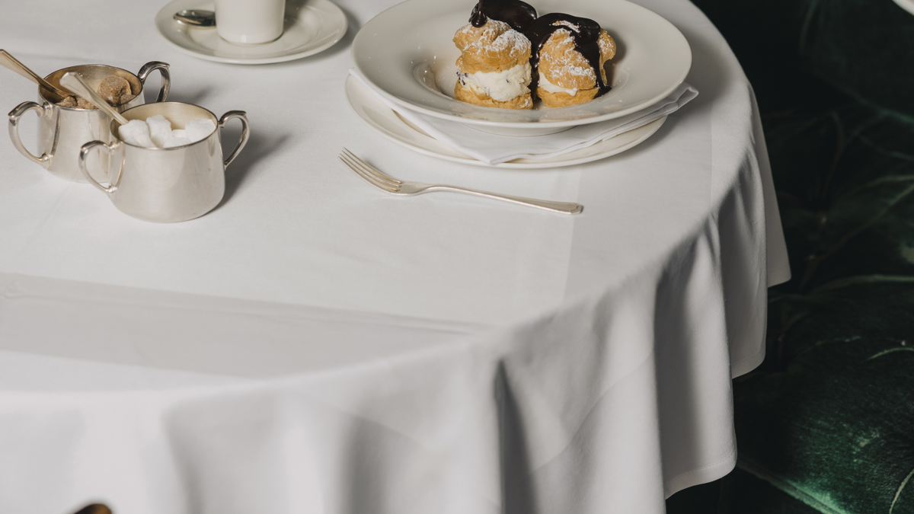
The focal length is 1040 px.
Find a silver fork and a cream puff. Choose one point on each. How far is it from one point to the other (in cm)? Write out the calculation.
Silver fork: at (426, 189), depth ≈ 70.8 cm
Cream puff: at (568, 59), depth ≈ 75.3 cm
Difference in the image plane ≈ 14.0 cm
Depth difference = 75.3 - 70.8 = 4.5 cm
Straight-line distance = sqrt(difference in the image plane^2 + depth difference^2) = sqrt(14.0^2 + 4.5^2) = 14.7 cm
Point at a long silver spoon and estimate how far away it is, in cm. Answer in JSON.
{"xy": [90, 94], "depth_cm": 66.3}
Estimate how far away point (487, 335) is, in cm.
60.3
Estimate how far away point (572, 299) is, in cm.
62.8
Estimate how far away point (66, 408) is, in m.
0.569
